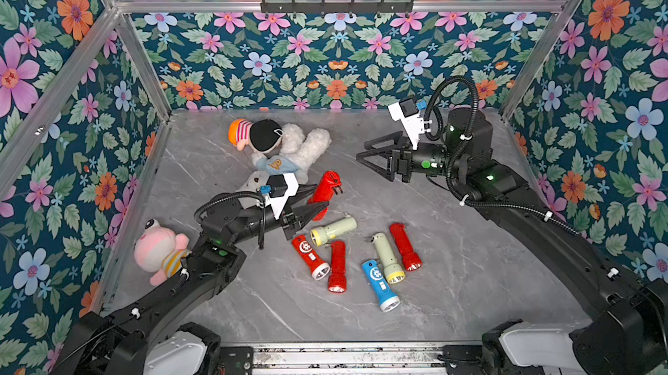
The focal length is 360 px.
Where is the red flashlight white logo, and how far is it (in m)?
(320, 270), 0.844 m
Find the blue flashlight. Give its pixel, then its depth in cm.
(389, 302), 79.6 cm
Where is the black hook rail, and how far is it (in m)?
(291, 8), 0.935 m
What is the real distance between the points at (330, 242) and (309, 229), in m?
0.066
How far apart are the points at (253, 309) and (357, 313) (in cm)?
24.1
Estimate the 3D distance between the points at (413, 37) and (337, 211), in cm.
55.4
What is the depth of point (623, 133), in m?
0.800
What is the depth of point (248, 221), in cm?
65.5
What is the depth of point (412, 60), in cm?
110.7
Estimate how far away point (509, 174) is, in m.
0.566
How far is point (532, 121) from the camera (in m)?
1.126
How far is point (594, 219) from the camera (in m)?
0.892
